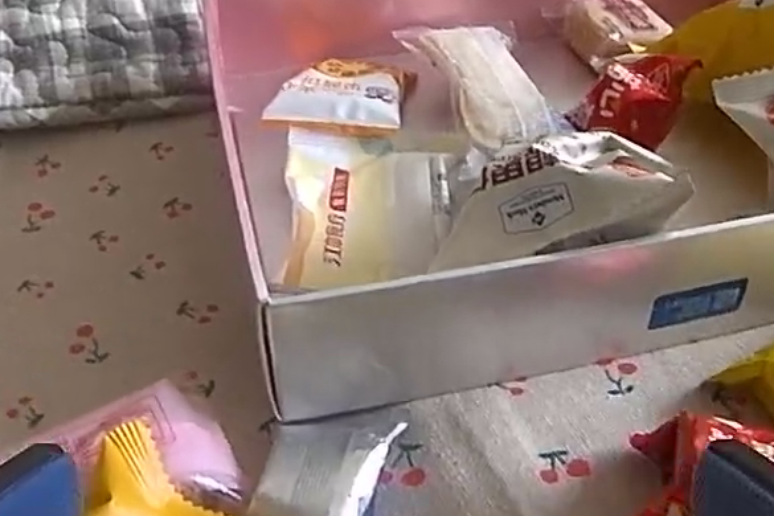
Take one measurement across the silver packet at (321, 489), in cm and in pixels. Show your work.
Physical span ≈ 2.9 cm
Edge pixels: (261, 475), (373, 502)
Span in pixels = sqrt((373 - 261)^2 + (502 - 475)^2) = 115 px
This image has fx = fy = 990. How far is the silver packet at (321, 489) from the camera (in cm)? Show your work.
Distance from the camera = focal length * physical span / span in pixels = 990 * 2.9 / 115 = 25.0 cm
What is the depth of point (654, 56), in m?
0.38
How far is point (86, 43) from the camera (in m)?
0.41
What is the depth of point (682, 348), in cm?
29.2
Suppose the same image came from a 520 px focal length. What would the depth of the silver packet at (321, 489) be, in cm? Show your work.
Distance from the camera = focal length * physical span / span in pixels = 520 * 2.9 / 115 = 13.1 cm
